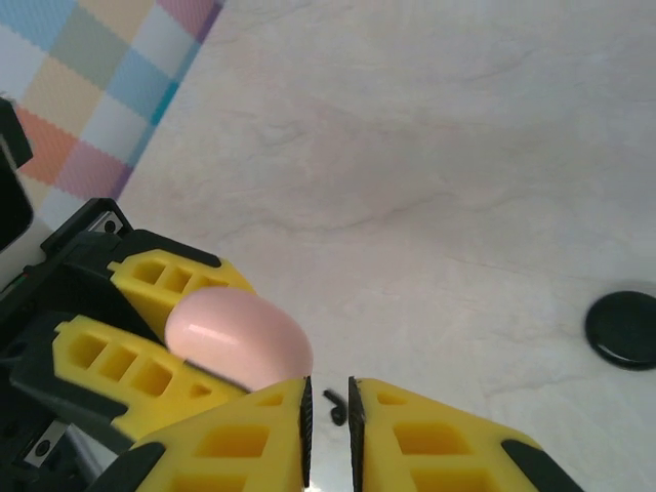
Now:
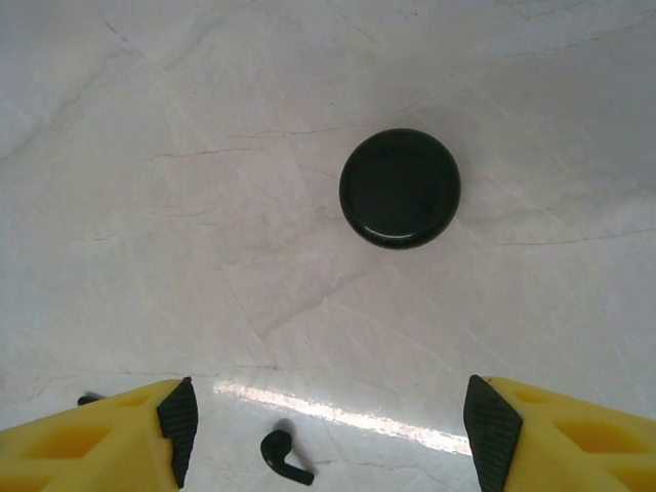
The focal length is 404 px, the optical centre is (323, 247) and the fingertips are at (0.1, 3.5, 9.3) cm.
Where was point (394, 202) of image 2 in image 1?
[629, 336]
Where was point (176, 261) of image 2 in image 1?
[437, 325]
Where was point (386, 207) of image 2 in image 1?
[622, 337]
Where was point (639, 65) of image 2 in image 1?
out of view
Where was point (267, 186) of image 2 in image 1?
[523, 298]
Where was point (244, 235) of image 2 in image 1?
[495, 324]
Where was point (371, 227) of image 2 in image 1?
[605, 346]
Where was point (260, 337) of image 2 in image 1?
[484, 396]
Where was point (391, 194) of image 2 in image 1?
[628, 330]
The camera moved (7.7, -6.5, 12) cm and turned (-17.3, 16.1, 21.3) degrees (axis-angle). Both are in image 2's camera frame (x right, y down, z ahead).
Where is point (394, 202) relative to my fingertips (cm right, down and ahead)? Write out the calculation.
Same point in image 1: (629, 336)
Lens distortion: small
Without the rotation = (629, 336) rotated by (17.3, -16.1, -21.3) degrees = (472, 128)
Shift in x = 472 − 394 = 78 px
Pixels from centre = 472 − 323 = 149 px
Depth = (focal length × move right − pixels from centre × move ahead) ÷ shift = (404 × 7.7 − 149 × 12) ÷ 78 = (3110.8 − 1788) ÷ 78 = 1322.8 ÷ 78 = 17.0 cm
Right of the camera = (x − centre x) × depth ÷ focal length = (394 − 323) × 17.0 ÷ 404 = 3.0 cm
Down from the camera = (y − centre y) × depth ÷ focal length = (202 − 247) × 17.0 ÷ 404 = -1.9 cm
Offset = (right, down, depth) − fingertips = (3.0, -1.9, 17.0) − (0.1, 3.5, 9.3) = (2.9, -5.4, 7.7) cm
Is that point where the fingertips would close? no
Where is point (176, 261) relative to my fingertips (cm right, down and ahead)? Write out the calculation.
Same point in image 1: (437, 325)
Lens distortion: small
Without the rotation = (437, 325) rotated by (17.3, -16.1, -21.3) degrees = (320, 179)
Shift in x = 320 − 176 = 144 px
Pixels from centre = 320 − 323 = -3 px
Depth = (focal length × move right − pixels from centre × move ahead) ÷ shift = (404 × 7.7 − (-3) × 12) ÷ 144 = (3110.8 − (-36)) ÷ 144 = 3146.8 ÷ 144 = 21.9 cm
Right of the camera = (x − centre x) × depth ÷ focal length = (176 − 323) × 21.9 ÷ 404 = -8.0 cm
Down from the camera = (y − centre y) × depth ÷ focal length = (261 − 247) × 21.9 ÷ 404 = 0.8 cm
Offset = (right, down, depth) − fingertips = (-8.0, 0.8, 21.9) − (0.1, 3.5, 9.3) = (-8.1, -2.7, 12.6) cm
Is that point where the fingertips would close? no
